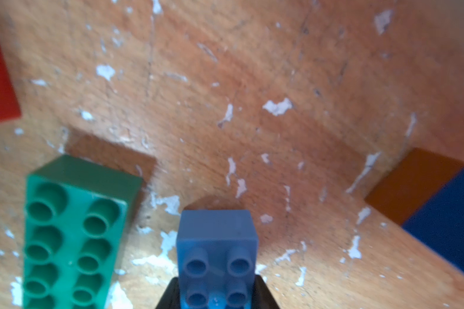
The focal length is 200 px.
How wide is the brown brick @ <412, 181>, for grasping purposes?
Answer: 1.9 centimeters.
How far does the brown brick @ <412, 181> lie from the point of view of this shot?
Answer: 8.5 centimeters.
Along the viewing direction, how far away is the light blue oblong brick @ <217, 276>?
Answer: 8.0 centimeters.
